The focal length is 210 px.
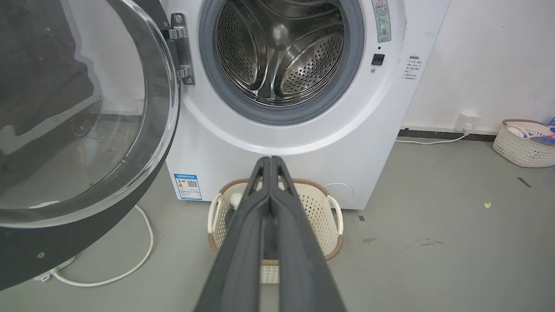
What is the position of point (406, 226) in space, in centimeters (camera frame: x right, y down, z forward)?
(42.6, 24.6, 67.9)

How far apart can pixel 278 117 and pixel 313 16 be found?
0.381 meters

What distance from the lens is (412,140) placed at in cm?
111.0

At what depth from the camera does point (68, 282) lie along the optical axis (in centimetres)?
48.9

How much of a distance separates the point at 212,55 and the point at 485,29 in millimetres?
1129

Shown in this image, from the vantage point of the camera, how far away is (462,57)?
0.899 m

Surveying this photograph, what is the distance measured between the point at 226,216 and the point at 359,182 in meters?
0.387

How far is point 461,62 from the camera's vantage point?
911mm

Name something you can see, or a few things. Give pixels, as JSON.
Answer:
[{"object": "door", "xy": [78, 112]}]

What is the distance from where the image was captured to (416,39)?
39.7cm

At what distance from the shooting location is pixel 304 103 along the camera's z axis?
518 millimetres

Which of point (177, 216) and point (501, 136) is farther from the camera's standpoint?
point (501, 136)

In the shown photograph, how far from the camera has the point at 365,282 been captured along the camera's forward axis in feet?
1.750

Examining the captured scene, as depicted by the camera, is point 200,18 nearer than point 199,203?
Yes

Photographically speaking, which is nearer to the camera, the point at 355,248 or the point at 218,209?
the point at 218,209

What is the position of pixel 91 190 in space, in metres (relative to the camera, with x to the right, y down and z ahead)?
(-0.264, 0.055, 0.293)

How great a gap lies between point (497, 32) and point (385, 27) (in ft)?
2.899

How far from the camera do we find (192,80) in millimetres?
475
